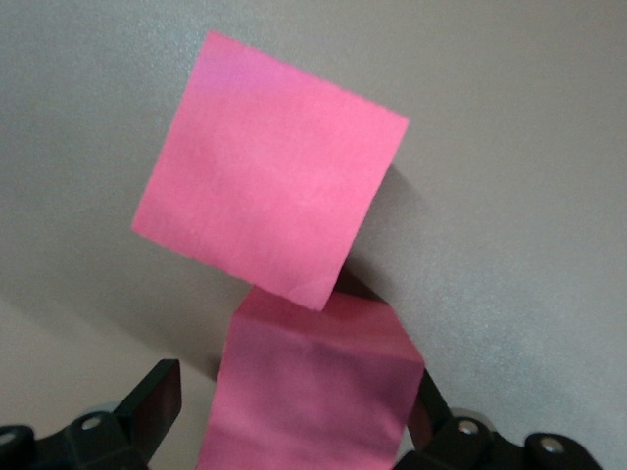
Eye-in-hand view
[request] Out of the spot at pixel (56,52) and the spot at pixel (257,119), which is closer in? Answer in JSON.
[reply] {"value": "spot at pixel (257,119)"}
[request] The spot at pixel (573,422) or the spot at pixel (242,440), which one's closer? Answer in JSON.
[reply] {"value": "spot at pixel (242,440)"}
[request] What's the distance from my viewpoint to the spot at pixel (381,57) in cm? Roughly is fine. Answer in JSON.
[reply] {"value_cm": 16}
